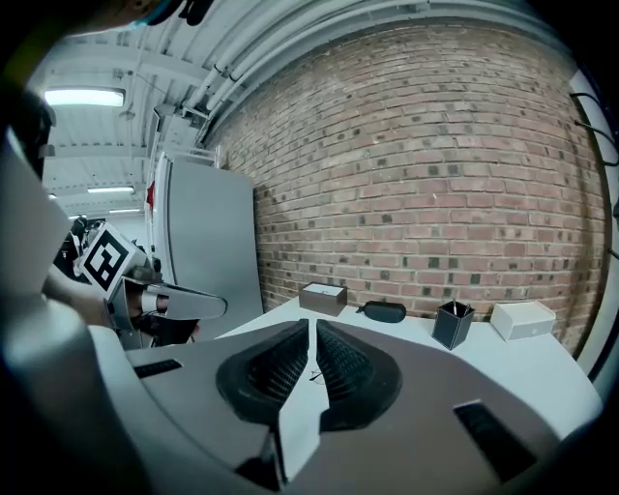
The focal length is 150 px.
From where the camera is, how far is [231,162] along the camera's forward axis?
113.4 cm

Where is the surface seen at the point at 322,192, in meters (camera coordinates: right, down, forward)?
(0.050, -0.276, 0.688)

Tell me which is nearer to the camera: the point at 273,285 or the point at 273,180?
the point at 273,180

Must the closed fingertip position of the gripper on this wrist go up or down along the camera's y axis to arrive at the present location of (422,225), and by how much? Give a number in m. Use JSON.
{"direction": "up", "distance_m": 0.142}

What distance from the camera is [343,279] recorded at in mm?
684

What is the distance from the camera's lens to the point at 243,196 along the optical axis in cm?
81.8

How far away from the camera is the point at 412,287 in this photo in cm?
51.7

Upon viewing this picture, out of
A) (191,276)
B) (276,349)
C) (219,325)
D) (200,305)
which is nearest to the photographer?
(276,349)

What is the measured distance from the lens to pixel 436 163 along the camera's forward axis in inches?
16.07

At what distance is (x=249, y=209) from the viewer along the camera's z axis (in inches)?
33.91

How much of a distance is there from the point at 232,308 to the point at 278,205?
26.71 inches

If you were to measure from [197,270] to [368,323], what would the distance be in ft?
2.64

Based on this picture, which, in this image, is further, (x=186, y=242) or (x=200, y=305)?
(x=186, y=242)

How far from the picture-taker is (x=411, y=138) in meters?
0.44

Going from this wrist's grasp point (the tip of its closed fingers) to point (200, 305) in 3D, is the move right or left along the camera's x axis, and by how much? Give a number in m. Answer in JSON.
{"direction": "left", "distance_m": 0.123}

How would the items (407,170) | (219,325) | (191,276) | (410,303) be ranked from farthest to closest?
(219,325)
(191,276)
(410,303)
(407,170)

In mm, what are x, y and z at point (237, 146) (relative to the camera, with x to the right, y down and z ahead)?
(-672, -923, 1068)

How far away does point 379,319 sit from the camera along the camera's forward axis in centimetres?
50.8

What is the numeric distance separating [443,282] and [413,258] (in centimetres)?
15.7

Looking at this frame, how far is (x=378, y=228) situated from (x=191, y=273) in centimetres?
87.5

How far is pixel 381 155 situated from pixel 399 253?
16.43 inches

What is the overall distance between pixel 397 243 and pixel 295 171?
2.109ft

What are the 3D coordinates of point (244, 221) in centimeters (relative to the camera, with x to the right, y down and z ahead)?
(-41.6, -16.6, 83.6)

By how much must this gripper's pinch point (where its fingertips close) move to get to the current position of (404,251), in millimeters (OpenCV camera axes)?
(373, -42, 417)

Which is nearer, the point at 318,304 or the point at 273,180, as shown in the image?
the point at 318,304

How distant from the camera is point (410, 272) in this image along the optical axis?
0.52 metres

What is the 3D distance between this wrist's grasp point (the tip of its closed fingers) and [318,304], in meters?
0.55
